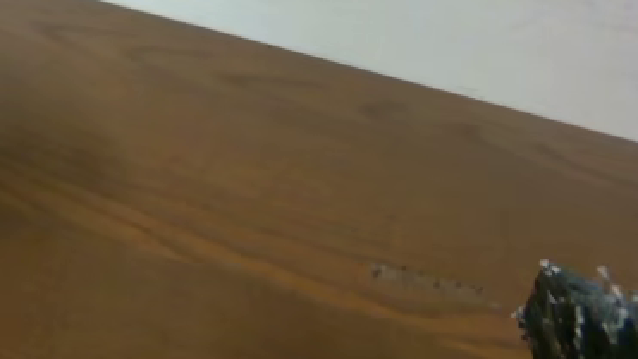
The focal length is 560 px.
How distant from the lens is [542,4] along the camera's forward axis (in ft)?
1.80

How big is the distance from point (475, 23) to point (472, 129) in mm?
106

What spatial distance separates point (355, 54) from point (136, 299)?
38.1 cm

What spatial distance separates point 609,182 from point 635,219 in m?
0.05

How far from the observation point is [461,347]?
0.34 meters

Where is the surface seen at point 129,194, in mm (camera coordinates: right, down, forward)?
(-126, 11, 360)

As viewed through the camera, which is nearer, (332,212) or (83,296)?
(83,296)

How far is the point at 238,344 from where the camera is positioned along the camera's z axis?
0.29m

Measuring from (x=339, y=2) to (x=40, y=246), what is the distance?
15.10 inches

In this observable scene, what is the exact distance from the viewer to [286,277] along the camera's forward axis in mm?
341

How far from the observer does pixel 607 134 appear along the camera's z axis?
0.62 metres

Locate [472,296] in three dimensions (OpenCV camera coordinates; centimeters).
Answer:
(9.3, 7.2, 37.2)

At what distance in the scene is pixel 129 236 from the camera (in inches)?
13.05

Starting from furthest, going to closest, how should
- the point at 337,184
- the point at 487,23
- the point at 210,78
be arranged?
1. the point at 487,23
2. the point at 210,78
3. the point at 337,184

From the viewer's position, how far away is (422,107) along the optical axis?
1.868 ft

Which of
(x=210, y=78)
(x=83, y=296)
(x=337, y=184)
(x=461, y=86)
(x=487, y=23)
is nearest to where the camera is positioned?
(x=83, y=296)

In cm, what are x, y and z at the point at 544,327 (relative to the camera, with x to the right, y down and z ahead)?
(3.6, 2.4, 9.9)

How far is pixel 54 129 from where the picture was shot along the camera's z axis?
394mm

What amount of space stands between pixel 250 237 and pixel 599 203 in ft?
1.01

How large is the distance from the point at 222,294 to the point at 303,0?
1.163ft

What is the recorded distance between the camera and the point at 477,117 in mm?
580

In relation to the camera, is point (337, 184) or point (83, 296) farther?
point (337, 184)

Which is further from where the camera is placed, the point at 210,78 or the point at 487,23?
the point at 487,23
